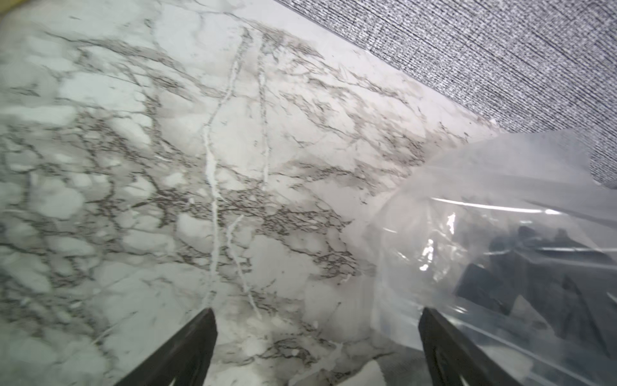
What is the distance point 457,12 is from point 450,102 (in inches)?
4.32

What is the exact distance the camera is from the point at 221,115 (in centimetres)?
20.1

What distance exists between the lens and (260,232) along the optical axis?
0.18m

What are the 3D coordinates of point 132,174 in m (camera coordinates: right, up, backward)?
(-0.137, 0.016, -0.161)

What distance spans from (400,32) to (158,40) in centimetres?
30.4

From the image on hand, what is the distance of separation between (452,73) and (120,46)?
1.395 feet

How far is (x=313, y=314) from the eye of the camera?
16.8 centimetres

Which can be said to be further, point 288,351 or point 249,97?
point 249,97

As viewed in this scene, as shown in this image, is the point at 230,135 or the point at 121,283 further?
the point at 230,135

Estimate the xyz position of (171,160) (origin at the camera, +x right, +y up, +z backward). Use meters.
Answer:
(-0.116, 0.027, -0.173)

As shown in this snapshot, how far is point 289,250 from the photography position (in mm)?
179

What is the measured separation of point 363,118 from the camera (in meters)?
0.26

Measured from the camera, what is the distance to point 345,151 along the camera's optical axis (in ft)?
0.77

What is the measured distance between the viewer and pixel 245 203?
0.18 metres

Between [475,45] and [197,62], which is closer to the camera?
[197,62]

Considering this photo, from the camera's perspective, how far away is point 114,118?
17.0 centimetres

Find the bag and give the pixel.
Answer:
[500, 217]
